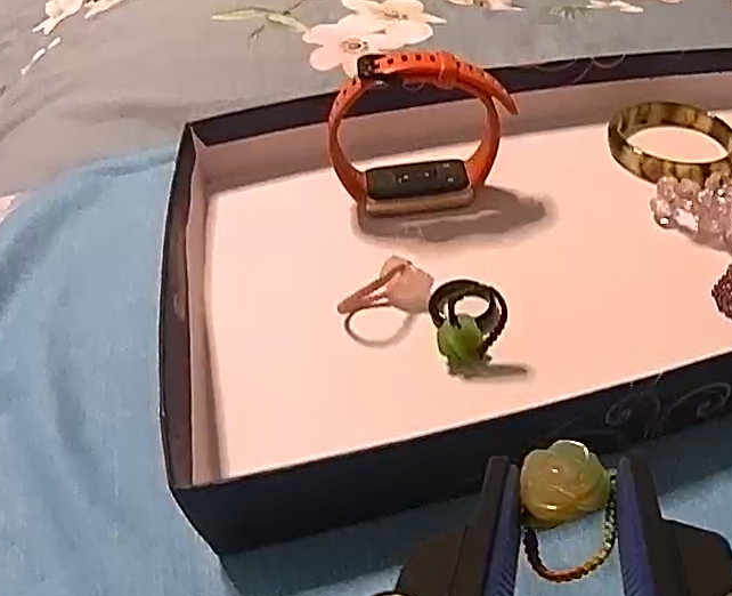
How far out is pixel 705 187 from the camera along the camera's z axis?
0.826 feet

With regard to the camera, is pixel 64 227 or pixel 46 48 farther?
pixel 46 48

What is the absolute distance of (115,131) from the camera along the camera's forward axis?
481 mm

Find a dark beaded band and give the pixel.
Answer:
(559, 489)

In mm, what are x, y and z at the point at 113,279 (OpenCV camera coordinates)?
(-102, -7, 269)

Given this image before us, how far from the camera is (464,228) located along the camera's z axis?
0.873 ft

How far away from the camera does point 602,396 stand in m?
0.164

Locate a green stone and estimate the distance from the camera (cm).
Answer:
[465, 331], 21.1 cm

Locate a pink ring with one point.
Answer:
(387, 291)

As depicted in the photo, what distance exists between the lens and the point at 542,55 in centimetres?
52.4

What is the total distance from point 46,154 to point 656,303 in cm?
43.1

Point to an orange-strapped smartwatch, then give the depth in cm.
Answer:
(414, 143), 31.2 cm

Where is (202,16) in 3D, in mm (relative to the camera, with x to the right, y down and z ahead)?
(-154, -238, 570)

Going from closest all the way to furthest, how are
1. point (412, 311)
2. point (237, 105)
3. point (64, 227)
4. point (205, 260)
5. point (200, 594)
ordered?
point (200, 594), point (412, 311), point (205, 260), point (64, 227), point (237, 105)

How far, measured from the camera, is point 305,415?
0.690ft

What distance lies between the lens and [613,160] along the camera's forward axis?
0.291 m

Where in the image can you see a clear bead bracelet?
[723, 214]

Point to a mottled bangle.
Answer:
[673,139]

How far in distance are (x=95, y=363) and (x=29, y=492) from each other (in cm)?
5.4

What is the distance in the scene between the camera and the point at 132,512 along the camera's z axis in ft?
0.626

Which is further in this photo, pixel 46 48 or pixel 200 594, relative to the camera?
pixel 46 48

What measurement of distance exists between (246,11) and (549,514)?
21.77 inches

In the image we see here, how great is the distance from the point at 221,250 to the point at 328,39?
32.4 cm
